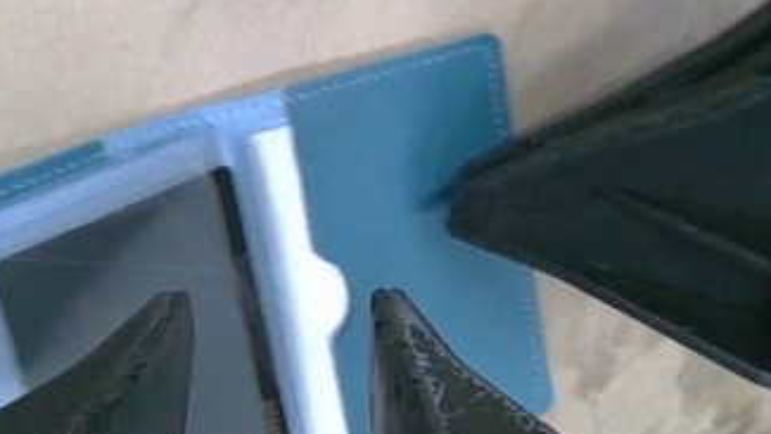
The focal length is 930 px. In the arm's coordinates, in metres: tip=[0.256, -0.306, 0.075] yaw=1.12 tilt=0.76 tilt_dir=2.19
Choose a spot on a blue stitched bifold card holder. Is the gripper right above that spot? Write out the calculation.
Blue stitched bifold card holder: pixel (278, 205)
Where the gripper would land: (182, 229)
Offset right in the image ≈ 0.023 m
Offset up in the image ≈ 0.002 m
Image right, in the arm's axes = (cos(yaw), sin(yaw)) = (cos(1.12), sin(1.12)) = (0.436, 0.900)
Image up, in the arm's axes = (-sin(yaw), cos(yaw)) = (-0.900, 0.436)
Move = offset right × image right + offset up × image up = 0.023 × (0.436, 0.900) + 0.002 × (-0.900, 0.436) = (0.008, 0.022) m
Target = tip + move = (0.256, -0.306) + (0.008, 0.022) = (0.264, -0.284) m
Length of the move = √(0.008² + 0.022²) = 0.023 m
Lined up (within 0.02 m)? 0.023 ≥ 0.02, so no
